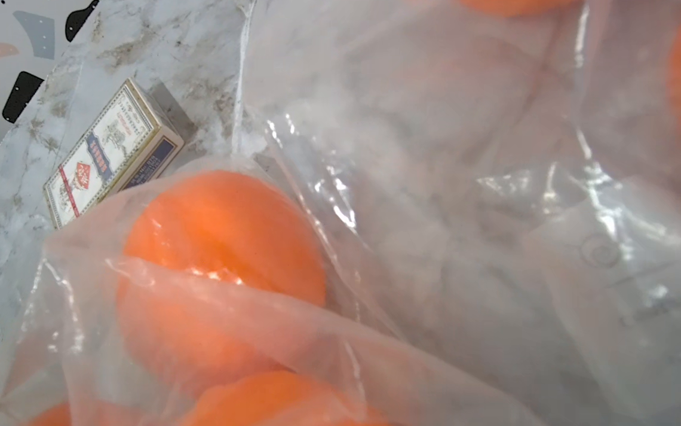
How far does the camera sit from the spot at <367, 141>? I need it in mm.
The spot at <367, 141> sits about 175 mm away.

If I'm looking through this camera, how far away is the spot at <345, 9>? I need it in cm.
About 20.8 cm from the camera.

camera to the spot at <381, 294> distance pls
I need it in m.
0.147 m, roughly.

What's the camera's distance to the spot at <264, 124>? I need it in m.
Somewhere near 0.203 m.

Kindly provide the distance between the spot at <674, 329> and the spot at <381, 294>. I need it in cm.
The distance is about 7.8 cm.

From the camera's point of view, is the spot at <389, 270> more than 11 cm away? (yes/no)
yes

